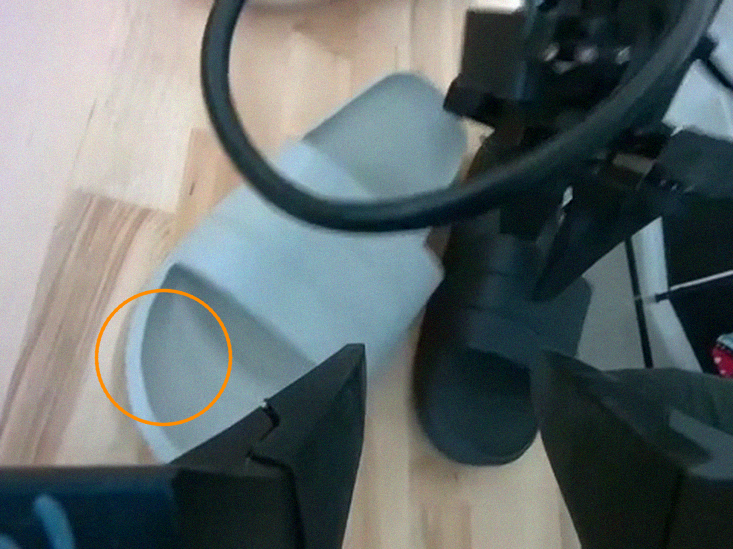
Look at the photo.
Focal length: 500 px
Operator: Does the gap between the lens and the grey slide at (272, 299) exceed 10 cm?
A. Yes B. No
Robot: A
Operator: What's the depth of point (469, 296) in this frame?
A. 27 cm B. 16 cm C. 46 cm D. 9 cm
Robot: A
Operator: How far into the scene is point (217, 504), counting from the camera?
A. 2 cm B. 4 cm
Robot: B
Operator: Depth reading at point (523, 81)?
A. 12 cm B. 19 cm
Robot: B
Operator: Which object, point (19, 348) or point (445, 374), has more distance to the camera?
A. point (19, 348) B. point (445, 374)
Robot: B
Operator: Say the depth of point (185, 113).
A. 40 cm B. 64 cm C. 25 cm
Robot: C
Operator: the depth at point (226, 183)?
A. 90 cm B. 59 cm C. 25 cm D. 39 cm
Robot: C
